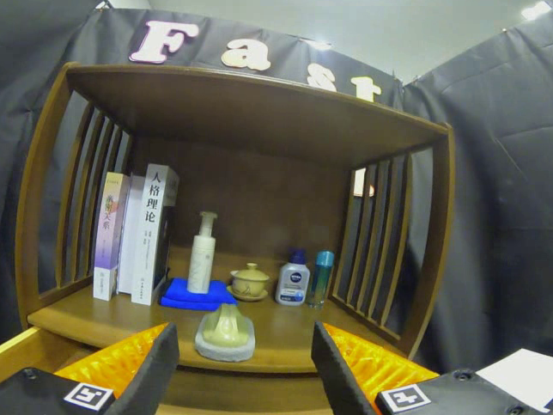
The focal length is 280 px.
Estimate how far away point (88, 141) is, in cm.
41.7
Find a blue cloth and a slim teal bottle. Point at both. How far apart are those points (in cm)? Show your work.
Blue cloth: pixel (179, 298), depth ≈ 45.6 cm
Slim teal bottle: pixel (325, 259), depth ≈ 55.5 cm
Difference in the image plane ≈ 27.9 cm
Depth difference = 55.5 − 45.6 = 9.9 cm
Straight-line distance = √(difference in the image plane² + depth difference²) = √(27.9² + 9.9²) = 29.6 cm
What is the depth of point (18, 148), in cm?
71.5
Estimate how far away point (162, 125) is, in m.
0.500
